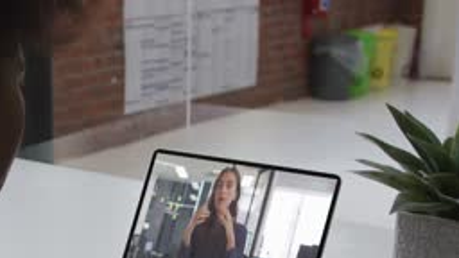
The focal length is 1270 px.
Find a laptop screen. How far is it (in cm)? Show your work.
Pixel: (232, 232)
Edges: (137, 221), (321, 242)
Apparent span = √((321 − 137)² + (242 − 221)²) = 185 px
Actual span ≈ 23.5 cm
Depth = focal length × actual span ÷ apparent span = 1270 × 23.5 ÷ 185 = 161.3 cm
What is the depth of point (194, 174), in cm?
166.1
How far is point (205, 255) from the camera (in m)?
1.616
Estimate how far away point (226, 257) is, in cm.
160.0
